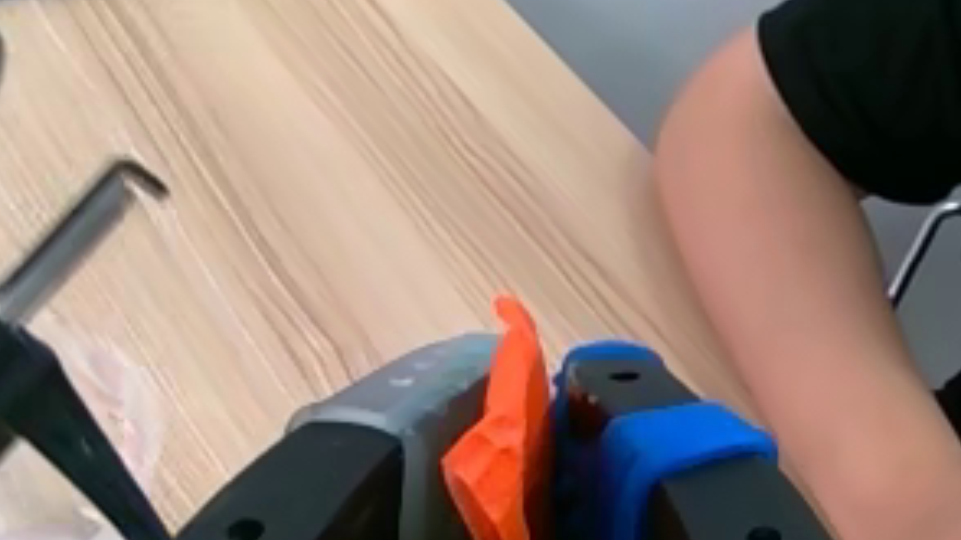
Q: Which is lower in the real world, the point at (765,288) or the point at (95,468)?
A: point at (765,288)
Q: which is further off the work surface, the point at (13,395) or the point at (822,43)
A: point at (13,395)
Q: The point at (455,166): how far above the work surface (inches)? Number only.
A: 0.0
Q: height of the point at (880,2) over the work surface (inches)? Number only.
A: 5.3
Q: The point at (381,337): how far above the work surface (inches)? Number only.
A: 0.0
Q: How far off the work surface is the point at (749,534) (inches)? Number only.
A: 13.6
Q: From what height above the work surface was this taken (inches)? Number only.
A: 16.4
